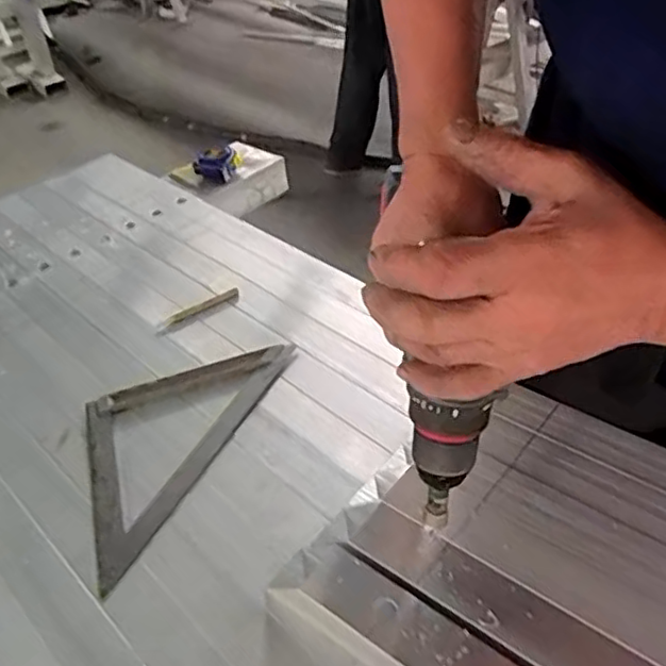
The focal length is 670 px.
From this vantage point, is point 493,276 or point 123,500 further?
point 123,500

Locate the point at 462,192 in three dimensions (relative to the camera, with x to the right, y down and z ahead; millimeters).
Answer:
(76, -82, 387)

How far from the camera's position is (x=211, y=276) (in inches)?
31.27

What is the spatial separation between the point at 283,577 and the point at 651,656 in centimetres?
24.5

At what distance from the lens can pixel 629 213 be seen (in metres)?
0.291

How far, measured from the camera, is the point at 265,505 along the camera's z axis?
536 millimetres

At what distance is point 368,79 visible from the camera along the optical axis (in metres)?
2.183

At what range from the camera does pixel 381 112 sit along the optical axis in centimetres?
226.4

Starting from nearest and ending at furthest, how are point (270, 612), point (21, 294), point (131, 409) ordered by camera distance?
point (270, 612)
point (131, 409)
point (21, 294)

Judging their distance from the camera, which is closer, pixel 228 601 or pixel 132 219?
pixel 228 601

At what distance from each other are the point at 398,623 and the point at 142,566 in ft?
0.685

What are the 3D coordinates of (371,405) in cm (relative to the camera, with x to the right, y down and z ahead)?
(3.6, 6.7, 60.8)

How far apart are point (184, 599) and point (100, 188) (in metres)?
0.700

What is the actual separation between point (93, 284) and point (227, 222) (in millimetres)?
186

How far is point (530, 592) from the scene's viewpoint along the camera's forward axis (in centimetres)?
41.1

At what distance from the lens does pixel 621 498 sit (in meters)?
0.459

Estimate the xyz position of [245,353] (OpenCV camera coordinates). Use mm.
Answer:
(-87, 21, 669)

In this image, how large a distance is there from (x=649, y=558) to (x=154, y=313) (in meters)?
0.546

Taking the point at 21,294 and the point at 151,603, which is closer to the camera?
the point at 151,603

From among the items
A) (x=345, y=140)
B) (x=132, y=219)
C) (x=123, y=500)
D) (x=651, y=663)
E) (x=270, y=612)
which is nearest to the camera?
(x=651, y=663)

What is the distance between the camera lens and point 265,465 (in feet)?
1.862

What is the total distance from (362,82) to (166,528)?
6.328ft

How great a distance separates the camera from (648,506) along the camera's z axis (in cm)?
45.2
